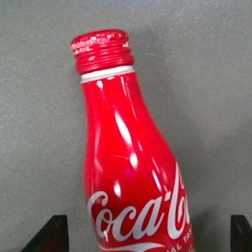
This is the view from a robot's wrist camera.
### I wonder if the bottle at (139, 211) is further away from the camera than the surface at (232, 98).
No.

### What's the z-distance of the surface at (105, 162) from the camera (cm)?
12.5 centimeters, roughly.

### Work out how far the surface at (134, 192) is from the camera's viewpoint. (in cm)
Around 12.2 centimeters.

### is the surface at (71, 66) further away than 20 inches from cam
No.

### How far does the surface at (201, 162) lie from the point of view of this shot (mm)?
171 millimeters or so.

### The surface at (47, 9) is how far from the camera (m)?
About 0.162 meters from the camera.

